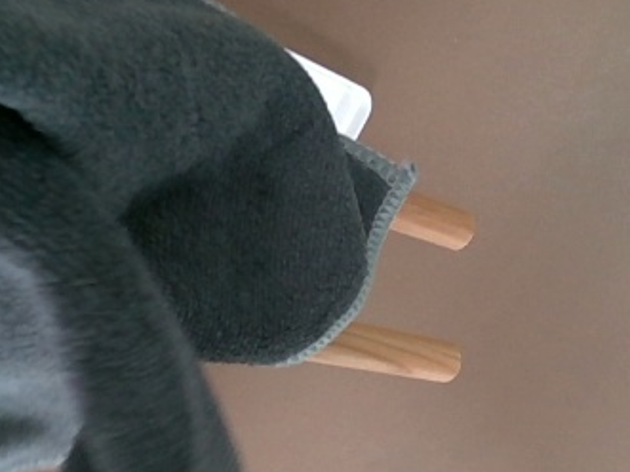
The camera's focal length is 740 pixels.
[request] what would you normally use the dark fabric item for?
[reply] It is normally used for wiping or drying things.
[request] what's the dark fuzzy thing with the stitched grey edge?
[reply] It is a cloth, like a small towel.
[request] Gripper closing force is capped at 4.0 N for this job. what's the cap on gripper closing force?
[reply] The closing force is capped at 4.0 N.
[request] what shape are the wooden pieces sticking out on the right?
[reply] They are long, rounded rods.
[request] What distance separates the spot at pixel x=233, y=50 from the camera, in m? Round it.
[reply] Roughly 0.13 meters.
